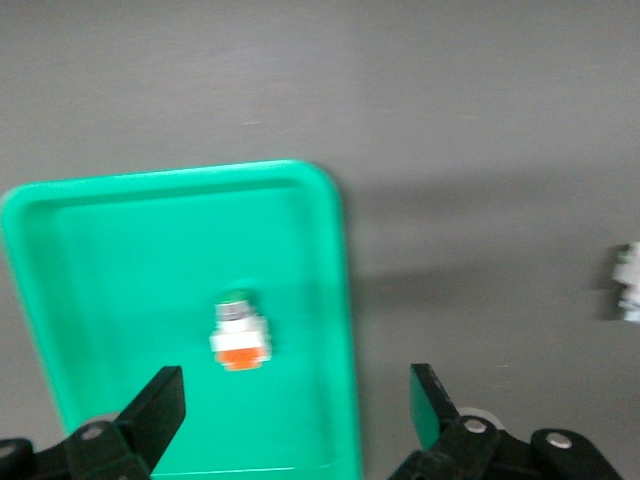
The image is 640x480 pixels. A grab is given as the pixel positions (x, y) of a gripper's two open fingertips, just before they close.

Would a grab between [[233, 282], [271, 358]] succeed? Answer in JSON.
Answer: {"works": true}

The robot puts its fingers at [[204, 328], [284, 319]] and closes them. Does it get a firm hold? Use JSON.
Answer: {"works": true}

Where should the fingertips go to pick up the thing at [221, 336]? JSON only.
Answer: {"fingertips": [[211, 330], [278, 319]]}

